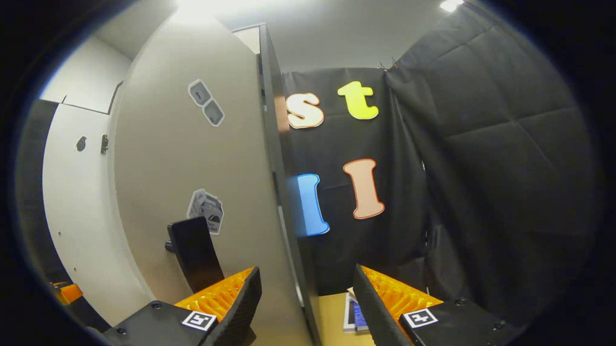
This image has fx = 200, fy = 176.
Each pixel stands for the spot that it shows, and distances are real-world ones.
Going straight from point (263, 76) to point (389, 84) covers 983 mm.
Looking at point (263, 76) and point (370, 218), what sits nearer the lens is point (263, 76).
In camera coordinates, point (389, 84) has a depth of 1005 mm.
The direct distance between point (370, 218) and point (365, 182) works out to 202 mm.
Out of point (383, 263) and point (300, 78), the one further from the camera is point (300, 78).
